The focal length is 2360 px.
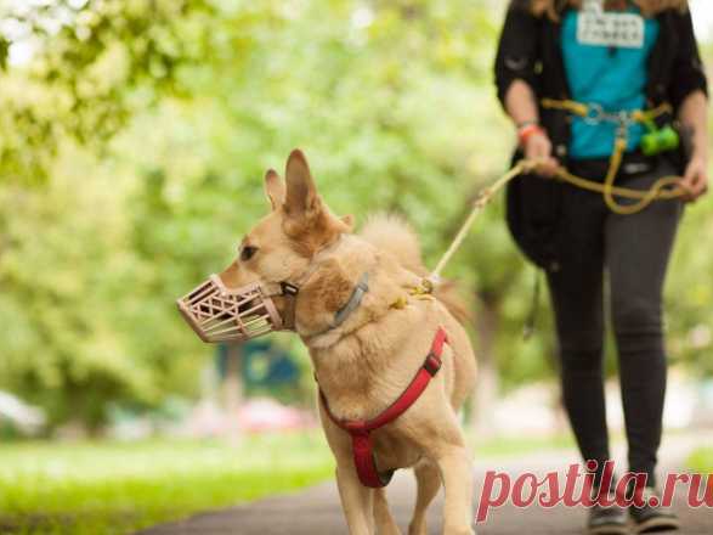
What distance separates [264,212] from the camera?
159 feet

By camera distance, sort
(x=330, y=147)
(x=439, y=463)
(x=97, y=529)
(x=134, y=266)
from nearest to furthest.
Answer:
(x=439, y=463) < (x=97, y=529) < (x=330, y=147) < (x=134, y=266)

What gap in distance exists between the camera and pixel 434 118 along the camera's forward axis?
147 ft

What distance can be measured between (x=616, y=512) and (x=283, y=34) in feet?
95.5

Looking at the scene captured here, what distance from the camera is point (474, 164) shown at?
4708cm

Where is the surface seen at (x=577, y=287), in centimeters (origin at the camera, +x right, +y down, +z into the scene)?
(107, 10, 1140)

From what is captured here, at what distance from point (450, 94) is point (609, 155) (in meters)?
34.3

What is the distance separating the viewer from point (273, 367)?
54.5 m

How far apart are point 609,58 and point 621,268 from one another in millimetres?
1142

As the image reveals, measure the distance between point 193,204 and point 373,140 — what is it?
11.6 meters

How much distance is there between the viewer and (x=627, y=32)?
11.2 metres

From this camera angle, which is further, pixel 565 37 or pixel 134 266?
pixel 134 266

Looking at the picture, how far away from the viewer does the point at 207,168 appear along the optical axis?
5098cm

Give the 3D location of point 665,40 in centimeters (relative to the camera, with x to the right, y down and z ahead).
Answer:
(148, -109, 1135)

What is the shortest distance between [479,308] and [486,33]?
3373cm

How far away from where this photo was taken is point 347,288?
27.1ft

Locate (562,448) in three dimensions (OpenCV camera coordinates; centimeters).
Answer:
(396, 346, 4531)

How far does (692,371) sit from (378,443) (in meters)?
54.7

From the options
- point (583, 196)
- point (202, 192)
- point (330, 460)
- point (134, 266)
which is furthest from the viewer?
point (134, 266)

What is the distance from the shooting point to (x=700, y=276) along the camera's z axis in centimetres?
4999

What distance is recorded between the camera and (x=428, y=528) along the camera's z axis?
12.0m

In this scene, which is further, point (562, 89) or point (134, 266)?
point (134, 266)
